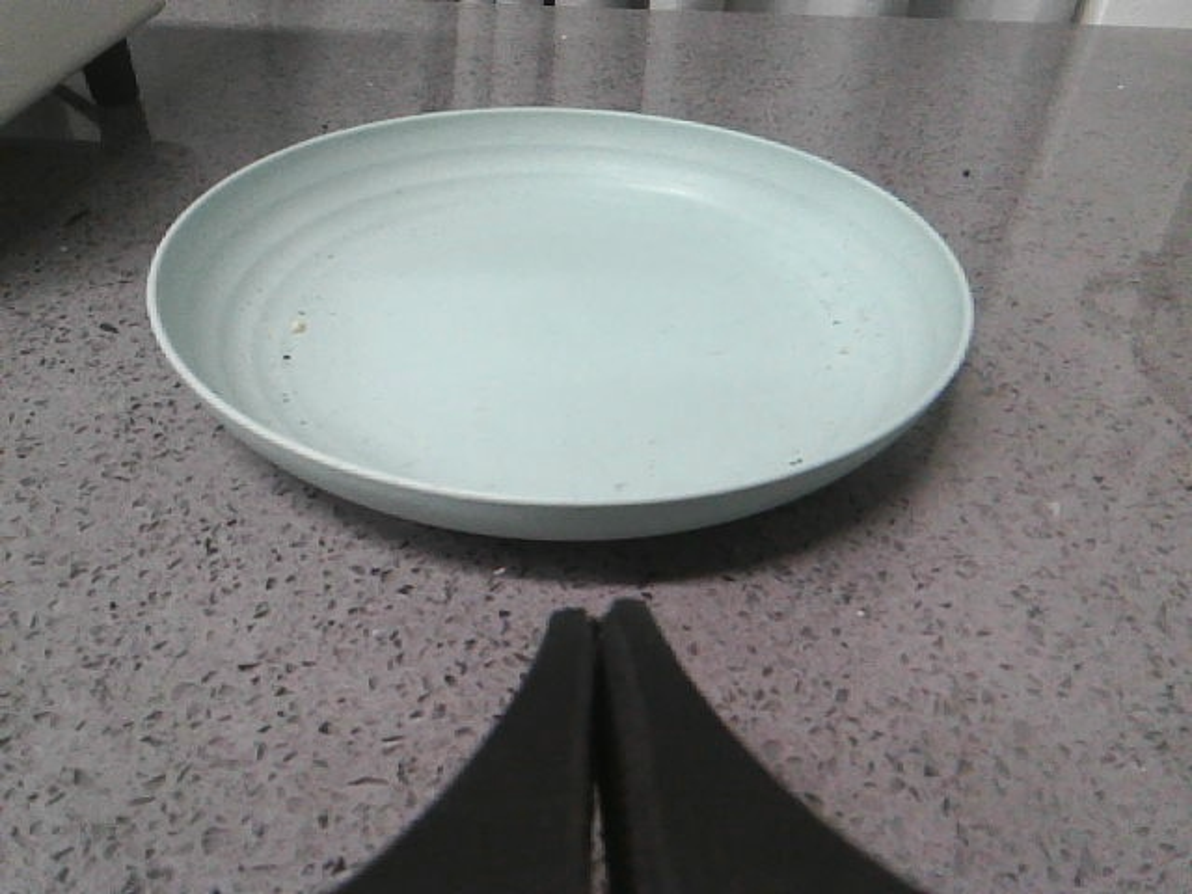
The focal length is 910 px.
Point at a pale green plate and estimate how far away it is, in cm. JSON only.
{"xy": [552, 325], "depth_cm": 25.7}
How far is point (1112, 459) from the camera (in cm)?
22.7
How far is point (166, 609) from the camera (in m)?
0.175
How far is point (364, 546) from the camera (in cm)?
19.1
